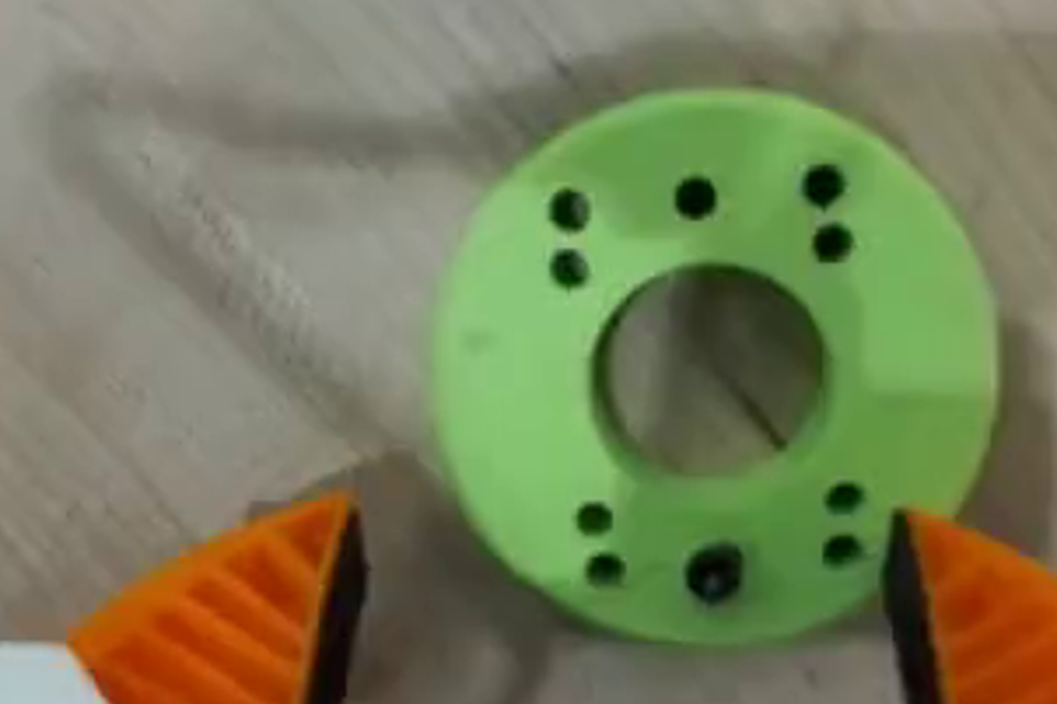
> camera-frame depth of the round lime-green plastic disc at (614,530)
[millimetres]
about 215 mm
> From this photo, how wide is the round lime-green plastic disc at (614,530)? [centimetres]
about 9.1 cm
